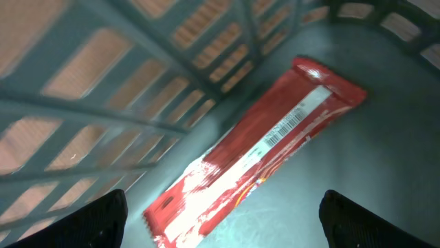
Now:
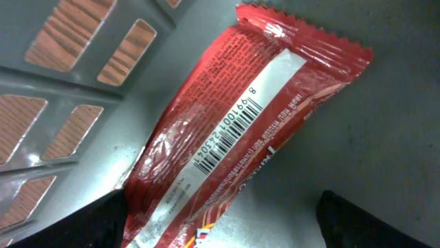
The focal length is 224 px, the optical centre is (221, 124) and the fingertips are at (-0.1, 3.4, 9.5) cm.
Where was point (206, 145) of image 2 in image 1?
[272, 131]
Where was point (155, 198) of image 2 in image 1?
[238, 155]
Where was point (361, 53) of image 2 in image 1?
[361, 92]
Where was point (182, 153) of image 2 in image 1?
[258, 135]
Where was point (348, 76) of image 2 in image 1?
[352, 103]
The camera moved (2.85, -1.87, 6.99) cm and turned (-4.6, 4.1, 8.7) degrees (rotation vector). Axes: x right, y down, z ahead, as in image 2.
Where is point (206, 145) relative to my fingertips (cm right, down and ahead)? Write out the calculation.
Same point in image 1: (272, 131)
Lens distortion: small
Corrected for the turn = (272, 131) rotated by (4.6, -4.1, -8.7) degrees = (255, 107)
Disparity in x = 255 - 206 = 49 px
Pixels from centre = 255 - 221 = 34 px
Depth = (focal length * move right - pixels from centre * move ahead) / disparity = (224 * 2.85 - 34 * 6.99) / 49 = (638.4 - 237.66) / 49 = 400.74 / 49 = 8.2 cm
Right of the camera = (x - centre x) * depth / focal length = (206 - 221) * 8.2 / 224 = -0.5 cm
Down from the camera = (y - centre y) * depth / focal length = (145 - 124) * 8.2 / 224 = 0.8 cm
Offset = (right, down, depth) - fingertips = (-0.5, 0.8, 8.2) - (-0.1, 3.4, 9.5) = (-0.4, -2.6, -1.3) cm
Between the fingers? no
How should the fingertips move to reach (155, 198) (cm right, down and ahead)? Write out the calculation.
Same point in image 1: (238, 155)
Lens distortion: small
Corrected for the turn = (238, 155) rotated by (4.6, -4.1, -8.7) degrees = (225, 135)
Disparity in x = 225 - 155 = 70 px
Pixels from centre = 225 - 221 = 4 px
Depth = (focal length * move right - pixels from centre * move ahead) / disparity = (224 * 2.85 - 4 * 6.99) / 70 = (638.4 - 27.96) / 70 = 610.44 / 70 = 8.7 cm
Right of the camera = (x - centre x) * depth / focal length = (155 - 221) * 8.7 / 224 = -2.6 cm
Down from the camera = (y - centre y) * depth / focal length = (198 - 124) * 8.7 / 224 = 2.9 cm
Offset = (right, down, depth) - fingertips = (-2.6, 2.9, 8.7) - (-0.1, 3.4, 9.5) = (-2.5, -0.5, -0.8) cm
Between the fingers? maybe
